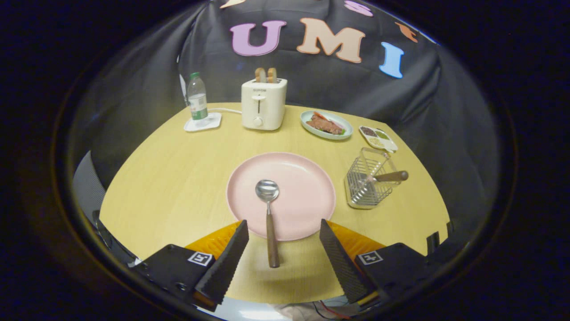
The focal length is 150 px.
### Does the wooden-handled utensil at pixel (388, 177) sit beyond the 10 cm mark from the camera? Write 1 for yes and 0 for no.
1

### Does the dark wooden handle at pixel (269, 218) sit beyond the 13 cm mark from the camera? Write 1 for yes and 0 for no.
1

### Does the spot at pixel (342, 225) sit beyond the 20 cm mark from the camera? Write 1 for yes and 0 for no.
1

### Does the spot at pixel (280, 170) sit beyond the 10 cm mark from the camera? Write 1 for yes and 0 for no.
1

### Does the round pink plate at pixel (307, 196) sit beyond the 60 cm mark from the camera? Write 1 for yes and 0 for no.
0

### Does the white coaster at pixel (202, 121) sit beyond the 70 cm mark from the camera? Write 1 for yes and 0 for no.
0

